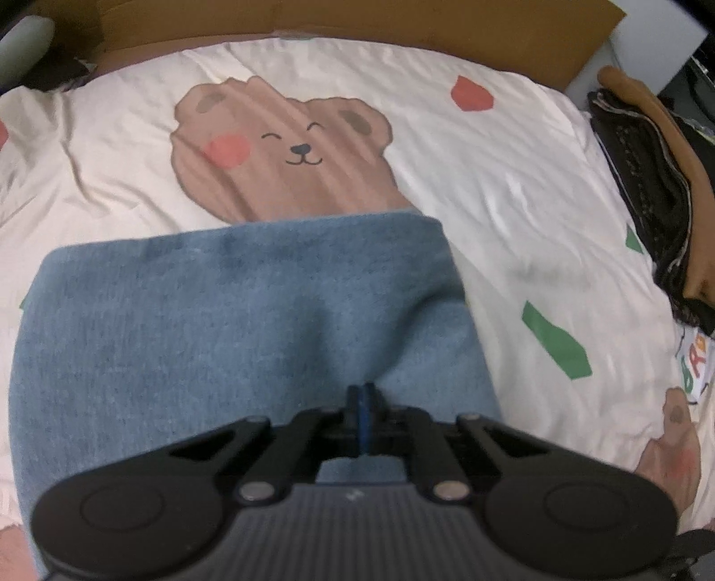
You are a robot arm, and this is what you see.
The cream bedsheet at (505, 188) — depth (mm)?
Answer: 259 mm
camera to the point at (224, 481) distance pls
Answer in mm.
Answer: 60 mm
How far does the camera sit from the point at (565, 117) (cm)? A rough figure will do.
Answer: 31 cm
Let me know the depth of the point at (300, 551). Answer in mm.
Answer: 41 mm
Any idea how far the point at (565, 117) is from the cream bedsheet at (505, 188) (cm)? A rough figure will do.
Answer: 20 cm
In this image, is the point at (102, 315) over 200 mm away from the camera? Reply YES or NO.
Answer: NO
